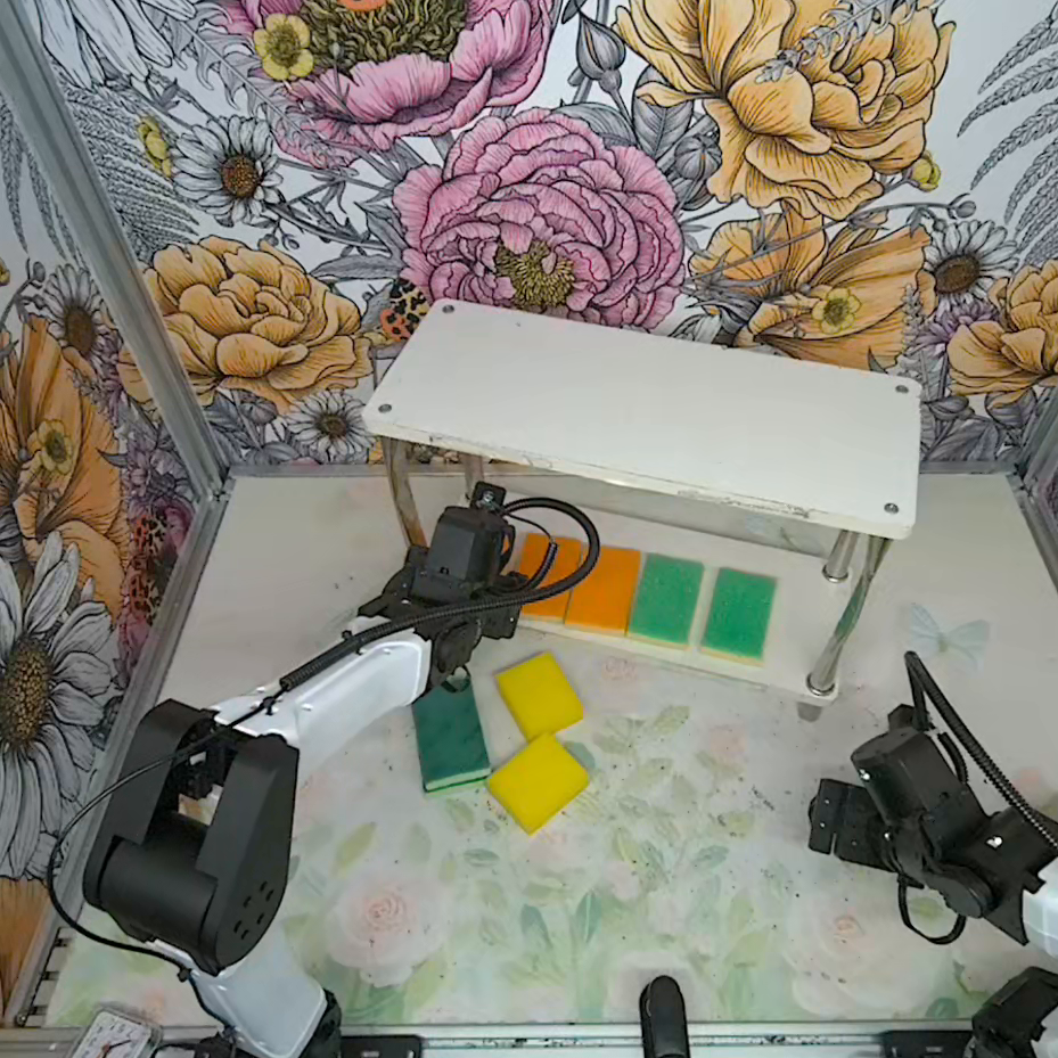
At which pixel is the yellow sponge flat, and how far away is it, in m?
(542, 777), 0.934 m
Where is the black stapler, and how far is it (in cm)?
(665, 1025), 74.9 cm
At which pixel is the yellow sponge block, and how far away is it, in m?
(542, 699), 0.992 m
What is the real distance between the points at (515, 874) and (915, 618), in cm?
58.2
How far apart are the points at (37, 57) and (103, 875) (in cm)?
80.8
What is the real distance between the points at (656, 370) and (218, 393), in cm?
66.9
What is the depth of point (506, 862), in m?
0.88
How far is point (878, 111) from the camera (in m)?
0.92
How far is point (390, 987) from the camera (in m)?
0.80
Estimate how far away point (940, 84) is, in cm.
89.2
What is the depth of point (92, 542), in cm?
99.2
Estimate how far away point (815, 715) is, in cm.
98.8
